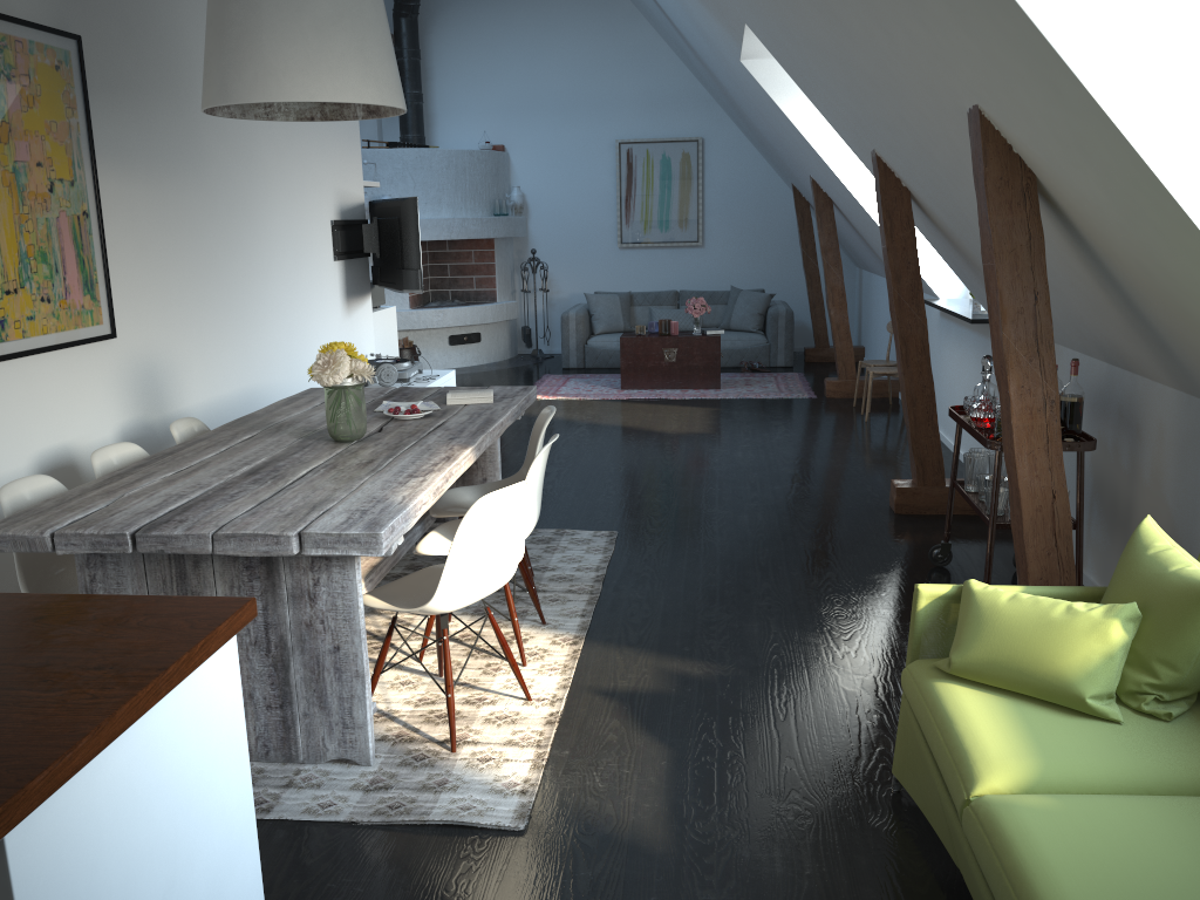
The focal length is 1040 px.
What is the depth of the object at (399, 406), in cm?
449.2
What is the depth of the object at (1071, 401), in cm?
388.3
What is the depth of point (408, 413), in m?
4.277
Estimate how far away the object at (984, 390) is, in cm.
414.2
